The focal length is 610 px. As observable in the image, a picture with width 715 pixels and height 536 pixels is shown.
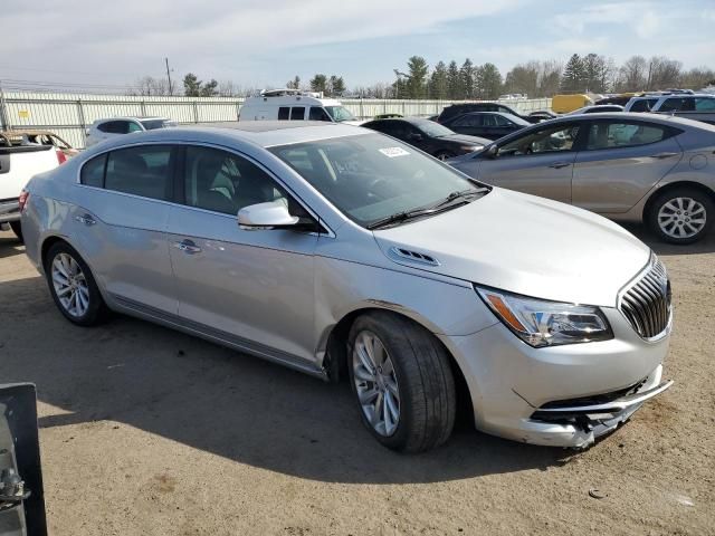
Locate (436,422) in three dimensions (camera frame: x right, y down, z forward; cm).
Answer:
(39, 77, 304)

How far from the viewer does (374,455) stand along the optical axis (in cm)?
324

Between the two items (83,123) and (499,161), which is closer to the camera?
(499,161)

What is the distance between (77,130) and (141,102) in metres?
4.17

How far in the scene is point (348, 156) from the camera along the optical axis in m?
4.05

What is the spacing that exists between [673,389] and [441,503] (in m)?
1.84

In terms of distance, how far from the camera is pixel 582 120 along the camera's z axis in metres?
7.87

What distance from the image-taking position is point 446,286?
2.90 m

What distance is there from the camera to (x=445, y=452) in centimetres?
321

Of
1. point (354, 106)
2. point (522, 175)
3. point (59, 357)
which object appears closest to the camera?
point (59, 357)

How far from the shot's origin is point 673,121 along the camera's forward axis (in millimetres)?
7395

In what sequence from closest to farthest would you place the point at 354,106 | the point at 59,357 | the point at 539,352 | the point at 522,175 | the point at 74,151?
the point at 539,352
the point at 59,357
the point at 522,175
the point at 74,151
the point at 354,106

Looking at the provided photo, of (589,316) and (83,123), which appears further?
(83,123)

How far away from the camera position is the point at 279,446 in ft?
11.1

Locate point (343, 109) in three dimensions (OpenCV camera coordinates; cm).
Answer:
(-47, -536, 2073)

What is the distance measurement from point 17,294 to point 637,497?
5916mm

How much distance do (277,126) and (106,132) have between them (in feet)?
53.0

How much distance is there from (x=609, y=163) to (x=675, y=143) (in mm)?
741

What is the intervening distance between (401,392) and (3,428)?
1719 millimetres

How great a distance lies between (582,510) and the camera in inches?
108

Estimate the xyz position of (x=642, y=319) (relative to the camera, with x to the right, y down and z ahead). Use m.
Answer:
(1.41, 0.26, 3.03)

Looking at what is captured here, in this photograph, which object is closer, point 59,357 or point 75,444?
point 75,444

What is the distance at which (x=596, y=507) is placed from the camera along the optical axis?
276 centimetres
